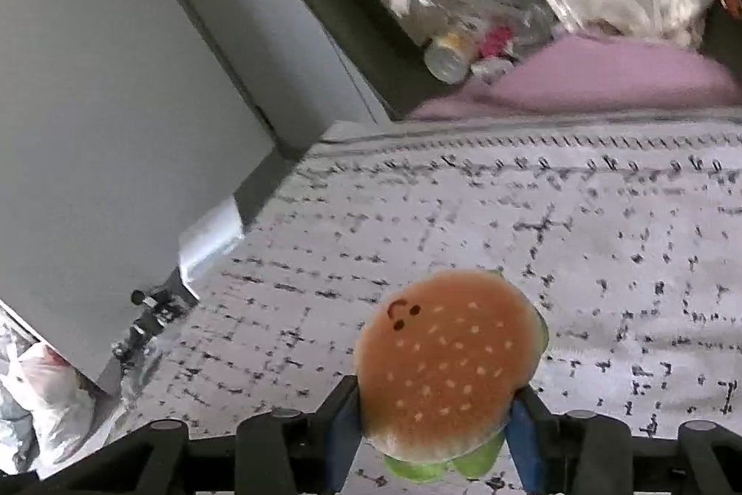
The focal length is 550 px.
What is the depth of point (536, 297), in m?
0.376
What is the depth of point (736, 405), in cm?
25.8
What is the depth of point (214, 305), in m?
0.522
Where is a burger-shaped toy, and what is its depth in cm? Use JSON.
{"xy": [446, 351], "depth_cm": 12.5}
